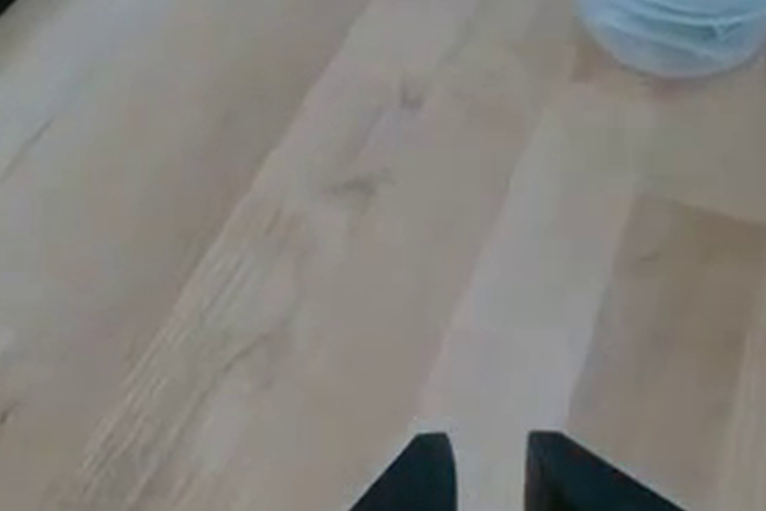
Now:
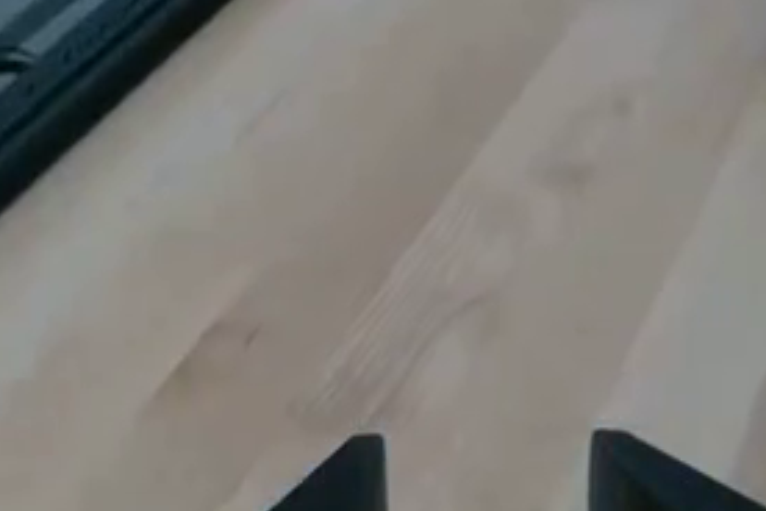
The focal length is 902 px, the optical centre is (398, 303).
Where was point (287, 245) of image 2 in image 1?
[47, 301]
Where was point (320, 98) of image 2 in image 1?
[86, 128]
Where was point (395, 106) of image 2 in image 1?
[169, 128]
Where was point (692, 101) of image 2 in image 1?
[490, 88]
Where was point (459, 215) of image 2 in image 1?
[240, 243]
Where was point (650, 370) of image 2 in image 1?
[453, 396]
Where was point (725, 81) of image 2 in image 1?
[525, 63]
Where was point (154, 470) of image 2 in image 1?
out of view
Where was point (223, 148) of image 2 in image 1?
out of view
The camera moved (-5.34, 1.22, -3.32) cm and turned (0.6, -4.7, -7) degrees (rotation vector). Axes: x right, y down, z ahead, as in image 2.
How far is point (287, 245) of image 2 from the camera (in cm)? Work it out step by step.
In image 1: (47, 301)
Lens distortion: small
Corrected for the turn = (47, 301) rotated by (-0.6, 4.7, 7) degrees = (132, 273)
Disparity in x = 132 − 287 = -155 px
Pixels from centre = 132 − 398 = -266 px
Depth = (focal length × move right − pixels from centre × move ahead) / disparity = (902 × (-5.34) − (-266) × (-3.32)) / (-155) = (-4816.68 − 883.12) / (-155) = -5699.8 / (-155) = 36.8 cm
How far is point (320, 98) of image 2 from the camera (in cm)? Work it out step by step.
In image 1: (86, 128)
Lens distortion: small
Corrected for the turn = (86, 128) rotated by (-0.6, 4.7, 7) degrees = (189, 110)
Disparity in x = 189 − 320 = -131 px
Pixels from centre = 189 − 398 = -209 px
Depth = (focal length × move right − pixels from centre × move ahead) / disparity = (902 × (-5.34) − (-209) × (-3.32)) / (-131) = (-4816.68 − 693.88) / (-131) = -5510.56 / (-131) = 42.1 cm
